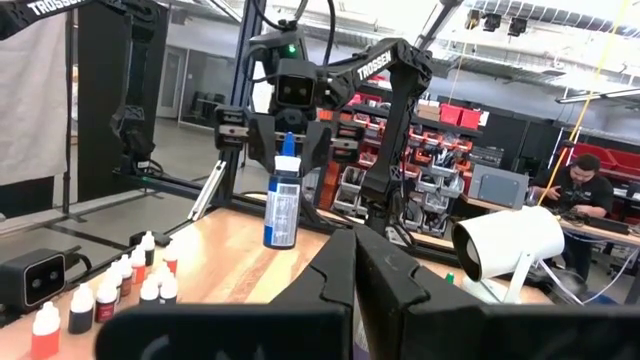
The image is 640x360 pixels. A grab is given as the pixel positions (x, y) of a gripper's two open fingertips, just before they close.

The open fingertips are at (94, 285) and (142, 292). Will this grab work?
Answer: Yes

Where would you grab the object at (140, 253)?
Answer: [[99, 279], [149, 285]]

